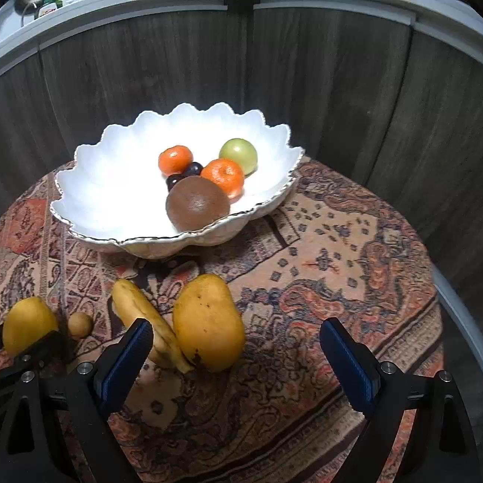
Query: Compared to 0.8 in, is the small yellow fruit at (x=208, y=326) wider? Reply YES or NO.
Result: YES.
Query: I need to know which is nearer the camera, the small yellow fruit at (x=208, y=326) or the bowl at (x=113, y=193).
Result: The small yellow fruit.
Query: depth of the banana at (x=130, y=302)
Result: About 0.163 m.
